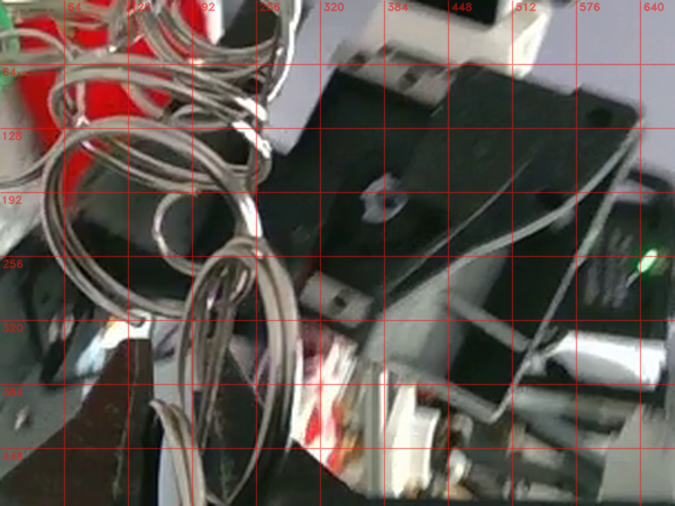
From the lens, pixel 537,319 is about 29.2 cm away.
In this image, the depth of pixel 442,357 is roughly 27.8 cm.
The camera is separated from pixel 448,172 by 30.4 cm.
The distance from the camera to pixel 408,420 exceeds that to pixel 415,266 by 132.9 cm.
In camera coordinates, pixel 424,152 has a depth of 31.2 cm.
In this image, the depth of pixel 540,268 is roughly 29.4 cm.
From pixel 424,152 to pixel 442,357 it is 7.0 cm.
